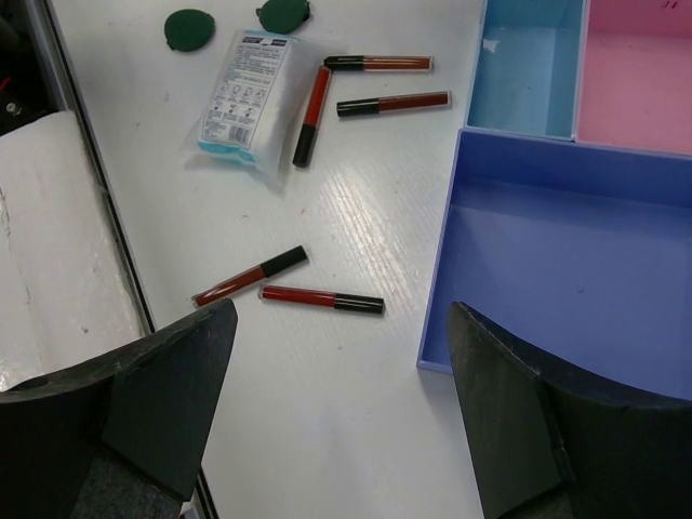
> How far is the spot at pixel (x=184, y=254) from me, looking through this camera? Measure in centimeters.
38.0
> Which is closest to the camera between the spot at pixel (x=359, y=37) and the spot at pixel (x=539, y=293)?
spot at pixel (x=539, y=293)
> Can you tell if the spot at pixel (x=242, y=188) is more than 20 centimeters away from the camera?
Yes
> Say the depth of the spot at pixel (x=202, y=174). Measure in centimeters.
40.0
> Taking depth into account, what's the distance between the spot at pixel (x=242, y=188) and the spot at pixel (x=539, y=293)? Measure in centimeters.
26.9
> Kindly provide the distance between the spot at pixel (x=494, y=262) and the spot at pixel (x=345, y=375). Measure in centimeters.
14.8
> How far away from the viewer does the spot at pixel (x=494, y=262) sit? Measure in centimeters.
33.6
